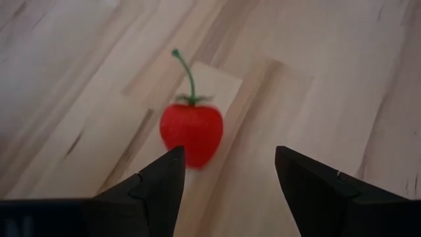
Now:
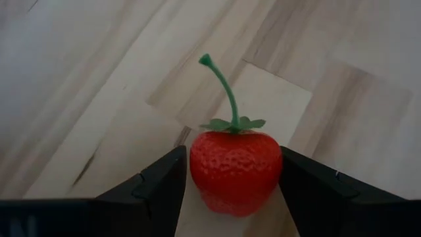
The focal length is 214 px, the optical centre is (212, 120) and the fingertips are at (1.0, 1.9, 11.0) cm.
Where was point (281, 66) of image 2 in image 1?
[221, 61]
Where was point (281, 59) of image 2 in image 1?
[221, 56]
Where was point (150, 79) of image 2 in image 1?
[124, 75]
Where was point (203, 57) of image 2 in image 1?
[174, 50]
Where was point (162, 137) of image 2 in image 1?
[132, 118]
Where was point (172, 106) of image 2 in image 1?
[140, 95]
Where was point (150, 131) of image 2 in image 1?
[123, 114]
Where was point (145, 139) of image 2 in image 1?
[119, 121]
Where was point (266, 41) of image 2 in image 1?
[211, 43]
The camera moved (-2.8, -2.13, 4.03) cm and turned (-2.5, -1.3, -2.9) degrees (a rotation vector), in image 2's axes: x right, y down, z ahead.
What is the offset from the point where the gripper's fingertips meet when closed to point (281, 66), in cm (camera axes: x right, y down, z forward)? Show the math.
Match in image 1: (221, 61)
Lens distortion: small
Corrected for the turn = (221, 61) rotated by (2.5, 1.3, 2.9) degrees = (229, 51)
Shift in x = 229 - 281 = -52 px
Pixels from centre = 229 - 212 = 17 px
Depth = (focal length × move right - pixels from centre × move ahead) / shift = (214 × (-2.8) - 17 × 4.03) / (-52) = (-599.2 - 68.51) / (-52) = -667.71 / (-52) = 12.8 cm
Right of the camera = (x - centre x) × depth / focal length = (281 - 212) × 12.8 / 214 = 4.1 cm
Down from the camera = (y - centre y) × depth / focal length = (66 - 120) × 12.8 / 214 = -3.2 cm
Offset = (right, down, depth) - fingertips = (4.1, -3.2, 12.8) - (1.0, 1.9, 11.0) = (3.1, -5.1, 1.8) cm
Between the fingers? no
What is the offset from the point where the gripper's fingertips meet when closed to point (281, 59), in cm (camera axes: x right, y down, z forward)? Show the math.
Match in image 1: (221, 56)
Lens distortion: small
Corrected for the turn = (221, 56) rotated by (2.5, 1.3, 2.9) degrees = (230, 46)
Shift in x = 230 - 281 = -51 px
Pixels from centre = 230 - 212 = 18 px
Depth = (focal length × move right - pixels from centre × move ahead) / shift = (214 × (-2.8) - 18 × 4.03) / (-51) = (-599.2 - 72.54) / (-51) = -671.74 / (-51) = 13.2 cm
Right of the camera = (x - centre x) × depth / focal length = (281 - 212) × 13.2 / 214 = 4.3 cm
Down from the camera = (y - centre y) × depth / focal length = (59 - 120) × 13.2 / 214 = -3.8 cm
Offset = (right, down, depth) - fingertips = (4.3, -3.8, 13.2) - (1.0, 1.9, 11.0) = (3.3, -5.7, 2.2) cm
Between the fingers? no
